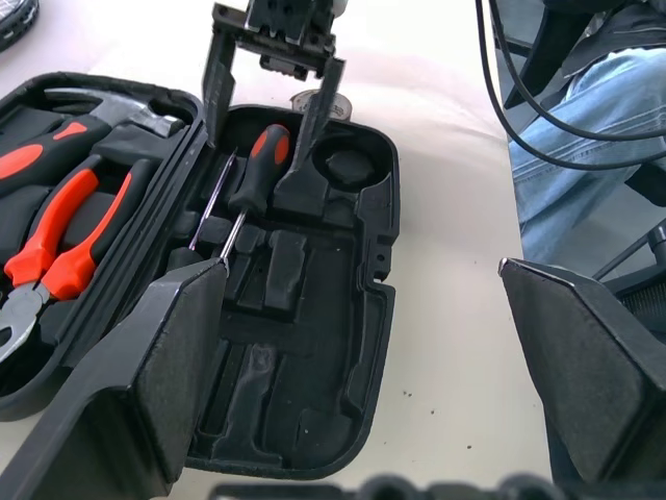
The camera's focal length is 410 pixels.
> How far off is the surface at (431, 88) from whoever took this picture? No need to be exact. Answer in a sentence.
The distance between the lens and the surface at (431, 88) is 41 cm.
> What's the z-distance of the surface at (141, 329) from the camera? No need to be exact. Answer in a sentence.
The distance between the camera and the surface at (141, 329) comes out to 7 cm.
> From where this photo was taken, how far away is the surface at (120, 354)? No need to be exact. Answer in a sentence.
The distance from the camera to the surface at (120, 354) is 6 cm.
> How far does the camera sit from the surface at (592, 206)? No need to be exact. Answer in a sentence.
The surface at (592, 206) has a depth from the camera of 85 cm.
